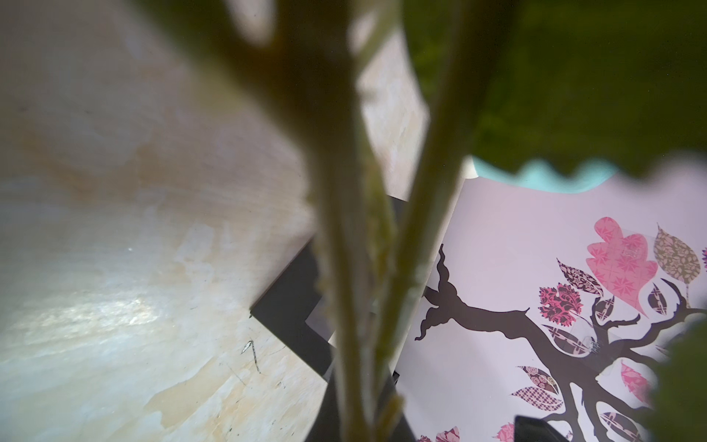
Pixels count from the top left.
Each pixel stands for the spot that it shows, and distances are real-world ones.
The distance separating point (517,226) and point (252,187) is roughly 68.4 centimeters.
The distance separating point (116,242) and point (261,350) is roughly 11.3 centimeters.
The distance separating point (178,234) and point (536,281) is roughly 71.4 centimeters.
